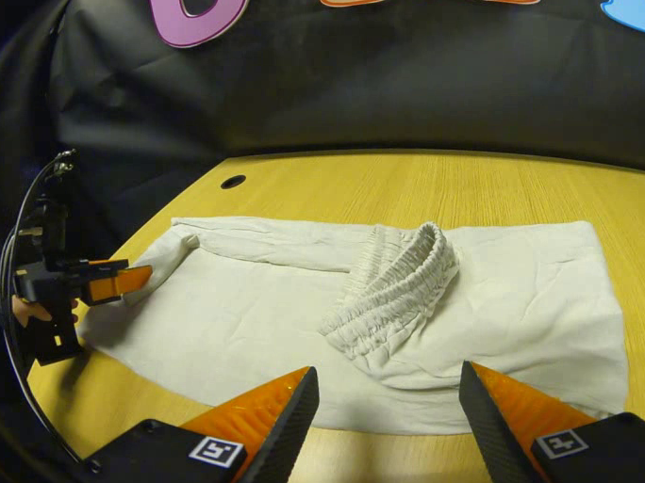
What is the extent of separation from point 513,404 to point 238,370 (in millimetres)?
240

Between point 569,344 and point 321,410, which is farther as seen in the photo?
point 321,410

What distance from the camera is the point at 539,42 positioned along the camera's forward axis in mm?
282

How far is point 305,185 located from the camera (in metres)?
0.547

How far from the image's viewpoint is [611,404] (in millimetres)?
99

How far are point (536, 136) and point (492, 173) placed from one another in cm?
12.7

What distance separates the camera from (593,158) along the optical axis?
378 mm

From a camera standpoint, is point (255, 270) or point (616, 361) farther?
point (255, 270)

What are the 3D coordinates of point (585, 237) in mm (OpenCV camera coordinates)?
(253, -6, 212)

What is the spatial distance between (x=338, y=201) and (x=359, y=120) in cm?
18.9

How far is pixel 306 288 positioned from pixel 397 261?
0.136m

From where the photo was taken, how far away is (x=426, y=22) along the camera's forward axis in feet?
1.107

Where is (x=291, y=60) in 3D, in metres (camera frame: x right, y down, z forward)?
(-0.074, -0.366, 0.452)

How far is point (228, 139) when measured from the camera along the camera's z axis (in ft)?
2.037

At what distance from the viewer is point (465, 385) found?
12.5 cm

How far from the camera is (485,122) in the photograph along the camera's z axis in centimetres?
43.0

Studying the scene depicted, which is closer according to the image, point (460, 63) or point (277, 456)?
point (277, 456)

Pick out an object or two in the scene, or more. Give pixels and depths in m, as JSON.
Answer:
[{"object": "off-white trousers", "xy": [504, 305], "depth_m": 0.213}, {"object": "cuff", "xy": [174, 247], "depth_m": 0.438}, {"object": "elastic waistband", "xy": [396, 291], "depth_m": 0.206}]
